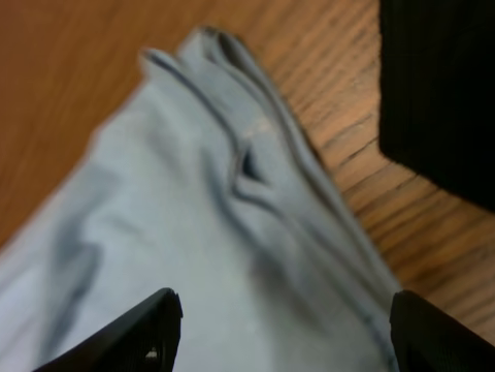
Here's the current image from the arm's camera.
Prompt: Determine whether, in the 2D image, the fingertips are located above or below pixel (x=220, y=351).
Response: above

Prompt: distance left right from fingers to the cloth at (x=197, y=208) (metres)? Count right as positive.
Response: -0.04

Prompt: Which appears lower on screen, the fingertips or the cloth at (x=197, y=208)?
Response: the fingertips

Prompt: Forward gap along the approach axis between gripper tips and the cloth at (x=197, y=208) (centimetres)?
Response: 6

